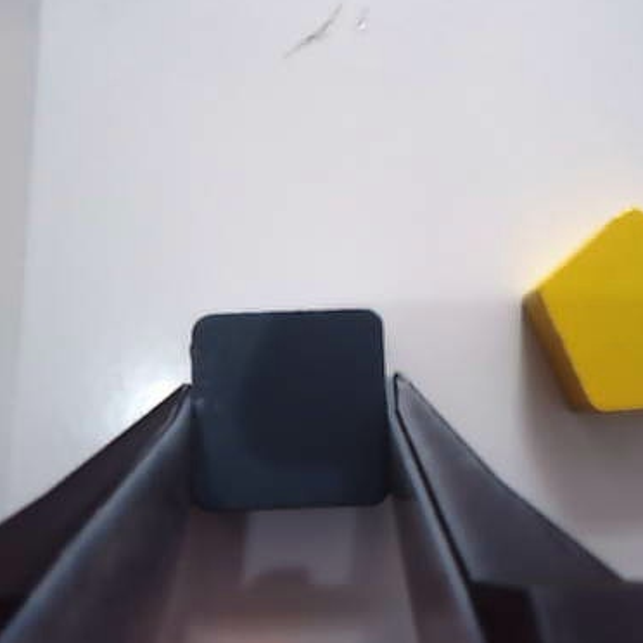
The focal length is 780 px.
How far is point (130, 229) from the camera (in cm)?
14.9
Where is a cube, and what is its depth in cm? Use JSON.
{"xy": [287, 408], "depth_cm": 12.5}
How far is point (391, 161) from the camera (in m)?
0.150
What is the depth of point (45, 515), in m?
0.084
